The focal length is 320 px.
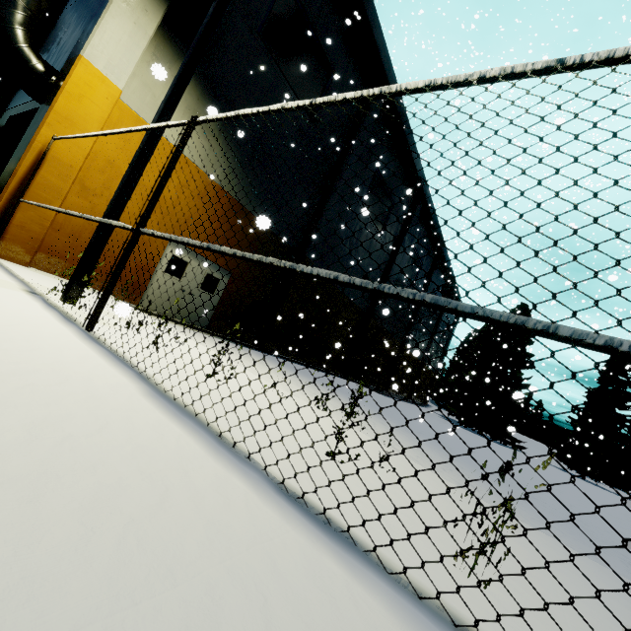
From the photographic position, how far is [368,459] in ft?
11.0

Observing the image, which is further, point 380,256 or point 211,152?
point 380,256

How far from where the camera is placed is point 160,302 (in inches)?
432

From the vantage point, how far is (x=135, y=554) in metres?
1.03

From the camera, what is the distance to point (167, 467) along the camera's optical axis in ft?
5.23

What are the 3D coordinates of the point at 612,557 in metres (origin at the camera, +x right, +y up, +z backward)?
(4.04, -3.29, -4.29)

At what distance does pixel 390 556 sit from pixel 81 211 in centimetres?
1029

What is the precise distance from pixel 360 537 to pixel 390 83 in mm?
20119

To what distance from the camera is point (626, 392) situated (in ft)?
80.9

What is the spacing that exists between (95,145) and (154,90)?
94.3 inches

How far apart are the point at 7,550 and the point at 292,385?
6.95 metres

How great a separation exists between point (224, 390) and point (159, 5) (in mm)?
10322

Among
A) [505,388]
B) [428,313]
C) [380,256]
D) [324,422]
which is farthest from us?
[428,313]

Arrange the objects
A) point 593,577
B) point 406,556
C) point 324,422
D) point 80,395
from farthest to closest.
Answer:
1. point 324,422
2. point 593,577
3. point 80,395
4. point 406,556

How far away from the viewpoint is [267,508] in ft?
5.37

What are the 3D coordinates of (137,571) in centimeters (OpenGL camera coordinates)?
(-55, -79, -98)

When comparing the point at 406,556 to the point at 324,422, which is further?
the point at 324,422

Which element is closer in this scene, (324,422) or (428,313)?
(324,422)

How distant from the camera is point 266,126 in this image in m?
12.3

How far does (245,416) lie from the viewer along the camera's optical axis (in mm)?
3025

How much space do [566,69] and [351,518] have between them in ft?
9.62

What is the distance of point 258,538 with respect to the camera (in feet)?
4.46

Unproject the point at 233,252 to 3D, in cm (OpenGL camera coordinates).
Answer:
(-74, 56, -284)
